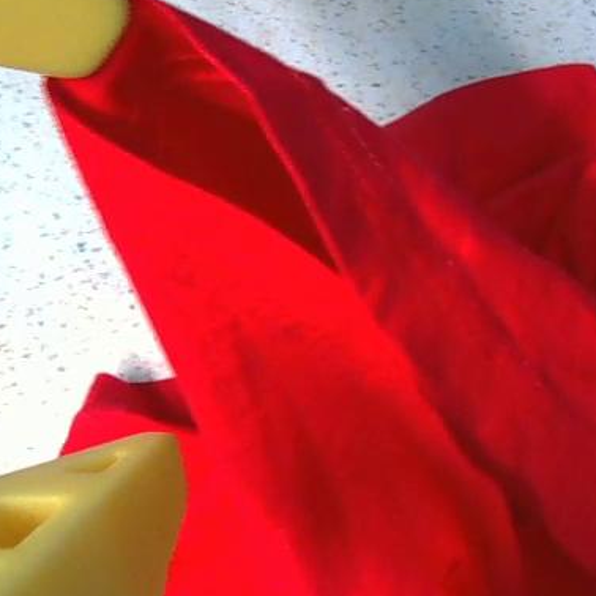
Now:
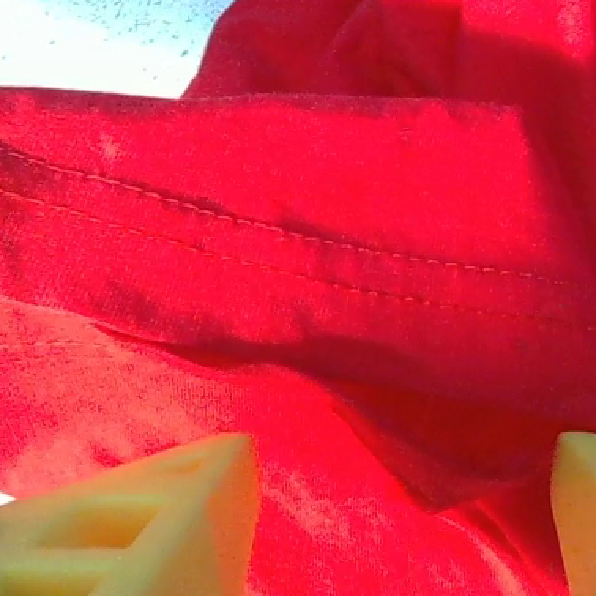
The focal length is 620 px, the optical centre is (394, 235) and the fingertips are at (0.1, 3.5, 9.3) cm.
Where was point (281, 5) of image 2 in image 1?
[493, 120]
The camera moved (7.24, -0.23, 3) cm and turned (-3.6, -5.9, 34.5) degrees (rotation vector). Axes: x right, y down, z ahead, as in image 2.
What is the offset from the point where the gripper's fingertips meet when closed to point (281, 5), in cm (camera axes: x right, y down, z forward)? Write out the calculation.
In image 1: (493, 120)
Lens distortion: small
Corrected for the turn = (493, 120) rotated by (3.6, 5.9, -34.5) degrees = (460, 23)
Shift in x = 460 - 281 = 179 px
Pixels from centre = 460 - 394 = 66 px
Depth = (focal length * move right - pixels from centre * move ahead) / shift = (620 * 7.24 - 66 * 3) / 179 = (4488.8 - 198) / 179 = 4290.8 / 179 = 24.0 cm
Right of the camera = (x - centre x) * depth / focal length = (281 - 394) * 24.0 / 620 = -4.4 cm
Down from the camera = (y - centre y) * depth / focal length = (5 - 235) * 24.0 / 620 = -8.9 cm
From the fingertips = (right, down, depth) - fingertips = (-4.4, -8.9, 24.0) - (0.1, 3.5, 9.3) = (-4.5, -12.4, 14.7) cm
Between the fingers? no
